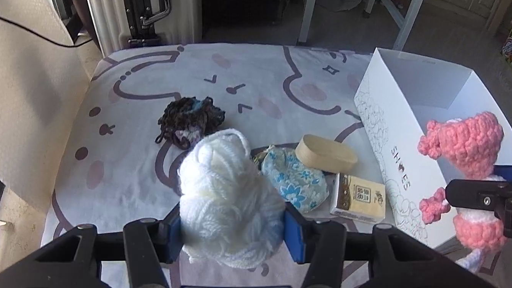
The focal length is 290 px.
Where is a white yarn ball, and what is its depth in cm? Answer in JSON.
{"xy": [232, 210], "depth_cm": 11.8}
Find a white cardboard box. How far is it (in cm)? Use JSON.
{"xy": [391, 98], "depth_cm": 35.5}
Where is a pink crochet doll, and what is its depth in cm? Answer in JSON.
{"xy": [469, 143], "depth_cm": 13.0}
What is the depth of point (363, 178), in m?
0.38
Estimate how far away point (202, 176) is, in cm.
12.1
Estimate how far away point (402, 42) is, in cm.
77.9
